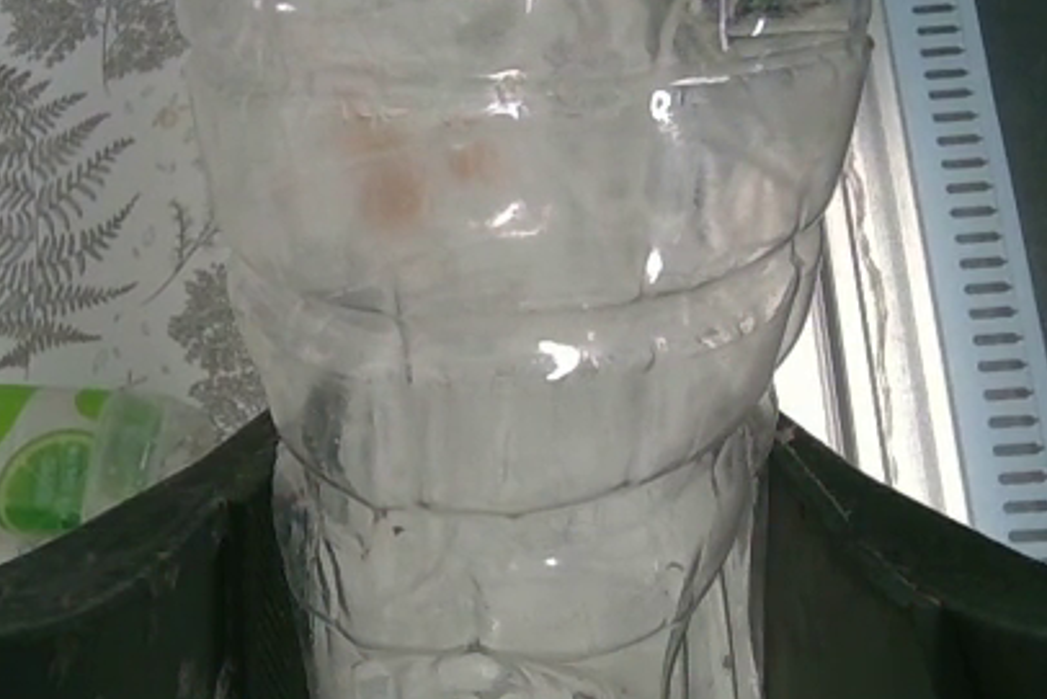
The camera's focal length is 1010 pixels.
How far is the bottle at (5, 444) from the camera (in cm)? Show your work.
True size ≈ 5.6 cm
Edges: (1, 535), (8, 386)
Apparent size = sqrt((8 - 1)^2 + (535 - 386)^2) = 149 px
Depth = focal length * true size / apparent size = 1010 * 5.6 / 149 = 38.0 cm
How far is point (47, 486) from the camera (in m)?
0.370
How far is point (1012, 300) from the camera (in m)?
0.412
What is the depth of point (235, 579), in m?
0.094
